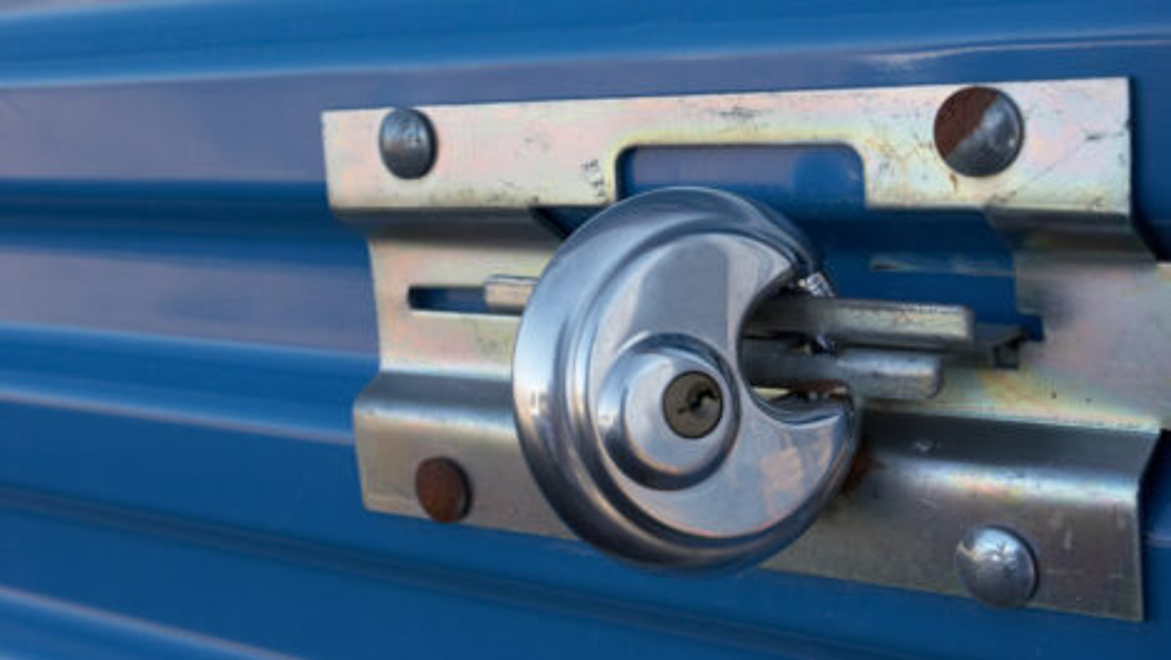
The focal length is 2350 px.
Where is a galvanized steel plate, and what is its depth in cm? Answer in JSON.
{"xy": [833, 115], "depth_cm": 45.7}
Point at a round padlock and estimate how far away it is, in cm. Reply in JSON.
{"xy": [673, 384], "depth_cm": 42.4}
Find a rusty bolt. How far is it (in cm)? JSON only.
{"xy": [977, 130], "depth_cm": 43.5}
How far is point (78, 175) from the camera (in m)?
0.621
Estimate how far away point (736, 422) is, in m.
0.431
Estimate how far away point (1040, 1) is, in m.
0.435
